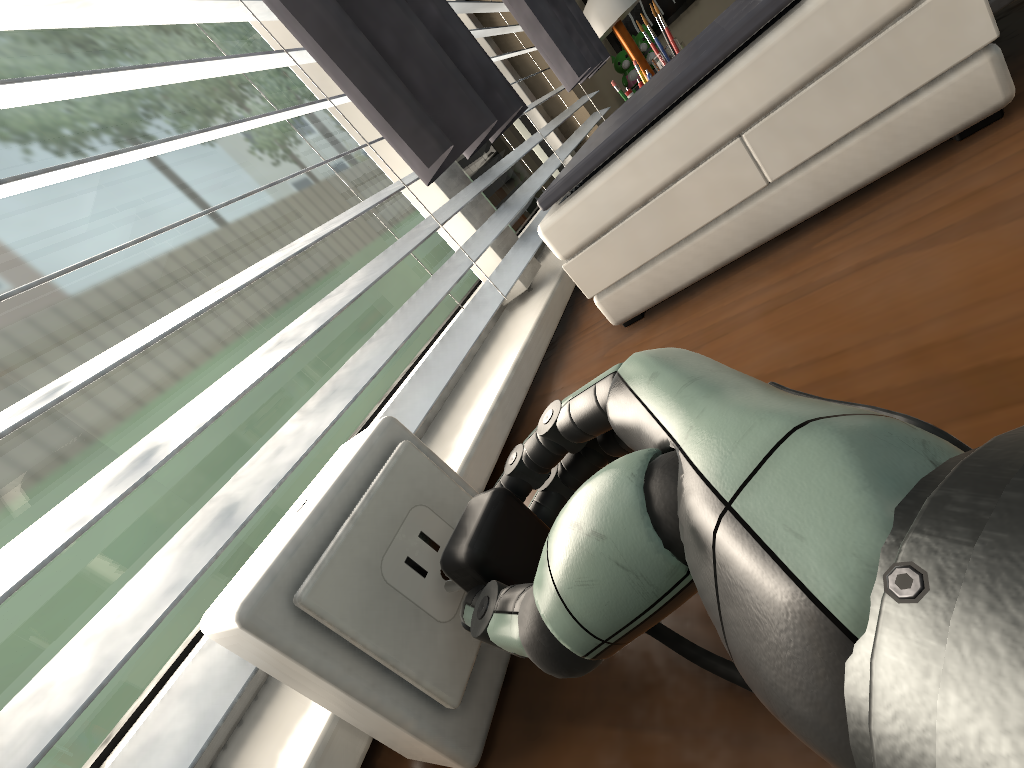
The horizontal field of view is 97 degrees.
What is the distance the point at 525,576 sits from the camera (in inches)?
6.43

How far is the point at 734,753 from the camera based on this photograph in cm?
13.8

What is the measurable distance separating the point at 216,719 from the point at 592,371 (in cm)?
33.1

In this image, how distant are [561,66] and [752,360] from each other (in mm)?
726

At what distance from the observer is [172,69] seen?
320 mm

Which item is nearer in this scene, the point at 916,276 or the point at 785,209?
the point at 916,276

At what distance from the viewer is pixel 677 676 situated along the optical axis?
0.545 ft

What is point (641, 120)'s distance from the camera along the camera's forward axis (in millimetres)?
321

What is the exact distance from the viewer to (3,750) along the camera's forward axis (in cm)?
16.7

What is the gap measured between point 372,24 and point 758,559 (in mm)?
447

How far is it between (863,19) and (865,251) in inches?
5.01

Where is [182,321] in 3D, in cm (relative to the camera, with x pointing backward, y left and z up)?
(-25.0, 18.1, 3.4)

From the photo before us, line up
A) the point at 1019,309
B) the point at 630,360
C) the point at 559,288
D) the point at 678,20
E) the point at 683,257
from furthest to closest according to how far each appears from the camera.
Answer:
the point at 678,20 → the point at 559,288 → the point at 683,257 → the point at 1019,309 → the point at 630,360

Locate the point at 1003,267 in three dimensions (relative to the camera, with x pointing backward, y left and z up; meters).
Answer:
(-0.195, -0.210, 0.050)

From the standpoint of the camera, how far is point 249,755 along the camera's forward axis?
26.6cm

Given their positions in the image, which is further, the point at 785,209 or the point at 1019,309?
the point at 785,209

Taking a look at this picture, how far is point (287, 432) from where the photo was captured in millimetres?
297

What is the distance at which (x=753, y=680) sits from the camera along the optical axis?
6.2 centimetres

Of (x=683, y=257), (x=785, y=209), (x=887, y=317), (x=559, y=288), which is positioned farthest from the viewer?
(x=559, y=288)

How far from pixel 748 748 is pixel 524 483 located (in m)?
0.106

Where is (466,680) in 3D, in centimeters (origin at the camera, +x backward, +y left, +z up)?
(-19.5, 1.9, -12.7)

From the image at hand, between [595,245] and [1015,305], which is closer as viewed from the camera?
[1015,305]

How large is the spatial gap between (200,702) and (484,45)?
4.474 ft
